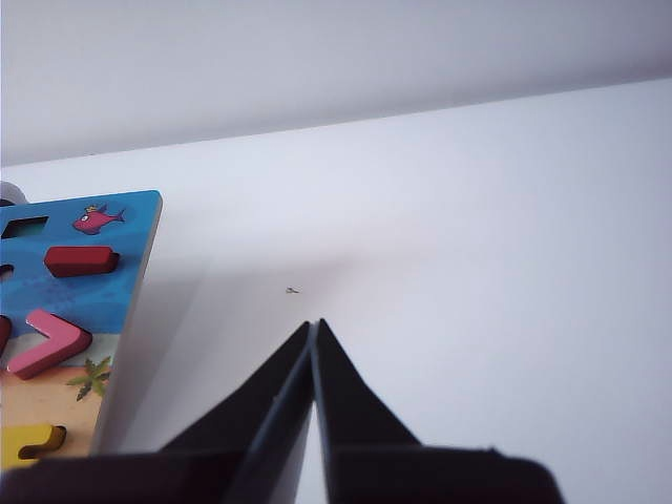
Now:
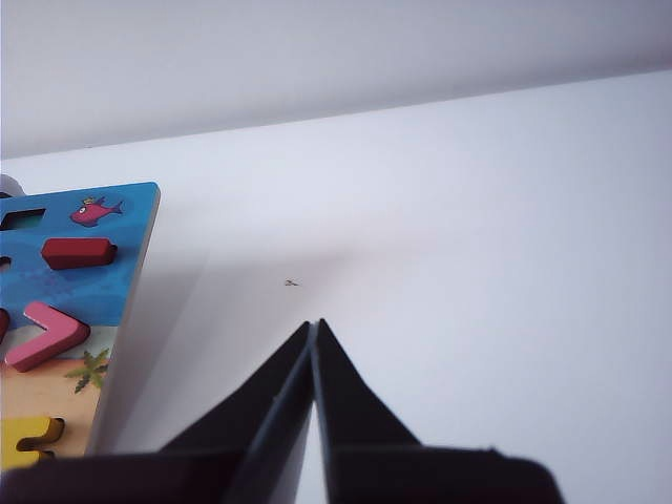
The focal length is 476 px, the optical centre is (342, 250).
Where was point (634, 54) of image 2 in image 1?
[632, 62]
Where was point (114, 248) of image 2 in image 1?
[117, 256]
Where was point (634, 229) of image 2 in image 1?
[634, 236]
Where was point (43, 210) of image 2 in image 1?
[45, 218]
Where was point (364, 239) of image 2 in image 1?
[365, 247]
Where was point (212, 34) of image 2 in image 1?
[213, 43]
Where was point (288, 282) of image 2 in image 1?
[289, 290]
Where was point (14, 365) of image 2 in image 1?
[16, 373]
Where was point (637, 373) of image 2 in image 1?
[638, 380]
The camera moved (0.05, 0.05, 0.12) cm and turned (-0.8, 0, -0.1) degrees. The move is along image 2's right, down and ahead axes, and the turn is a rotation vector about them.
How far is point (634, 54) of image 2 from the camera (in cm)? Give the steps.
Match in image 1: (632, 62)
Lens distortion: small
Corrected for the turn = (632, 62) rotated by (0.8, 0, 0.1) degrees = (634, 55)
Disparity in y = 55 − 54 = 1 px, too small to triangulate
Depth ≈ 50.6 cm
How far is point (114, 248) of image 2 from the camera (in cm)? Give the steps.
Match in image 1: (117, 256)
Lens distortion: small
Corrected for the turn = (117, 256) rotated by (0.8, 0, 0.1) degrees = (117, 249)
Disparity in x = 117 − 114 = 3 px, too small to triangulate
Depth ≈ 25.4 cm
